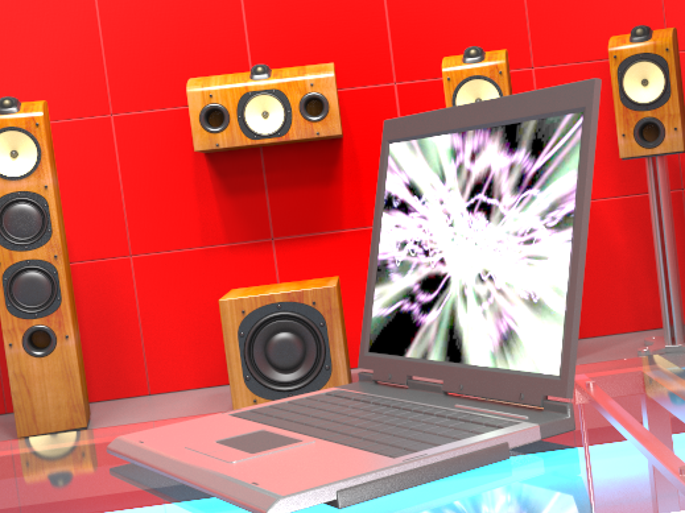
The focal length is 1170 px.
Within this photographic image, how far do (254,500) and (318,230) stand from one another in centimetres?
341

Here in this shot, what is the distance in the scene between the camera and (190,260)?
4229mm

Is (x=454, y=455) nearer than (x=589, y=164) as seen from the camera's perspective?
Yes

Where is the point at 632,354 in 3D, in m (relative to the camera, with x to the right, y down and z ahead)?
(0.95, 0.32, 3.77)

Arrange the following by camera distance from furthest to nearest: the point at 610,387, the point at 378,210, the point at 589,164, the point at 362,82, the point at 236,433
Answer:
1. the point at 362,82
2. the point at 378,210
3. the point at 610,387
4. the point at 236,433
5. the point at 589,164

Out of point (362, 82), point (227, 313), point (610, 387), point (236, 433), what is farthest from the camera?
point (362, 82)

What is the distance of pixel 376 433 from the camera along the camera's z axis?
955 millimetres

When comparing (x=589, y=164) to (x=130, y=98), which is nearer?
(x=589, y=164)

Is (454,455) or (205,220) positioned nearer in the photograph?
(454,455)

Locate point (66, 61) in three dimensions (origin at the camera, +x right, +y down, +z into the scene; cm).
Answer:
(-95, -68, 419)

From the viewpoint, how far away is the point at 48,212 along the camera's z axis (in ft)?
12.1

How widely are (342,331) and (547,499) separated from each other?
287 cm

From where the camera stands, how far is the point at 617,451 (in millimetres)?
864

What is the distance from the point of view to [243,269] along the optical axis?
13.9ft

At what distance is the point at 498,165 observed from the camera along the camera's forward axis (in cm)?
104

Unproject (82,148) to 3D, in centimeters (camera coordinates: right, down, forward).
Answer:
(-90, -38, 421)

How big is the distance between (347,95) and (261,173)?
411 mm

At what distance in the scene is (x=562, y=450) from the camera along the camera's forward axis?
0.89 metres

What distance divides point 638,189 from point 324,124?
1174 mm

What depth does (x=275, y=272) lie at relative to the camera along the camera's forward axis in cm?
423

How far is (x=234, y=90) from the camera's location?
156 inches

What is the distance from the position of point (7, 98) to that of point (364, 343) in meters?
2.74

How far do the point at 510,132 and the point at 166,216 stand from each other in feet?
10.8
